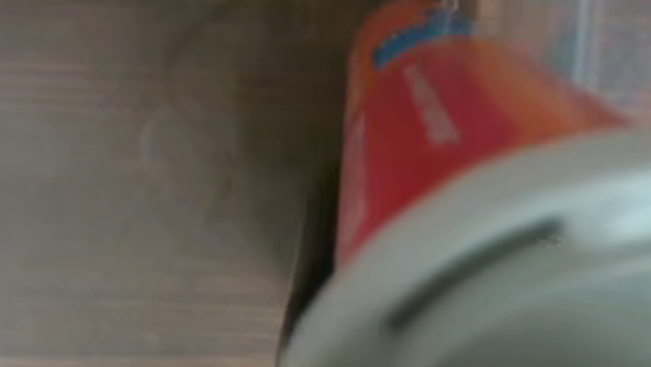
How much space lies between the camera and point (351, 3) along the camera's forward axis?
0.162m

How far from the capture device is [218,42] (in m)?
0.167

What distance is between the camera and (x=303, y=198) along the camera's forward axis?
175 millimetres

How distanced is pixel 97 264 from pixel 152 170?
29mm

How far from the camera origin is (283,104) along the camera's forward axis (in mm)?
169

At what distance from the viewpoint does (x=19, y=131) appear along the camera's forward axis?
0.176m

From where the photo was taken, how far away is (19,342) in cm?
19.2

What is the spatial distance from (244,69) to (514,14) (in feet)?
0.195

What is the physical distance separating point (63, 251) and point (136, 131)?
0.036 meters

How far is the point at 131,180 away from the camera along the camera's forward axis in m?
0.177

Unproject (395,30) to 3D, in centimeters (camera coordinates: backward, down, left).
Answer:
(-14.6, -2.9, -1.4)

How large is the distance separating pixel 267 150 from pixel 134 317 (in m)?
0.056

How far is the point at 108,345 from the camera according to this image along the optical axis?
190 mm

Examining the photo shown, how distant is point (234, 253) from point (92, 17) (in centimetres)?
6.1

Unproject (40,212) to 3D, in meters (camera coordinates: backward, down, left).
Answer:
(-0.181, 0.007, 0.067)

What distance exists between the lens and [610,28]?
0.160 metres

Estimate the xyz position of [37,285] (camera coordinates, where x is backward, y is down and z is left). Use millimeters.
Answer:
(-187, 26, 71)
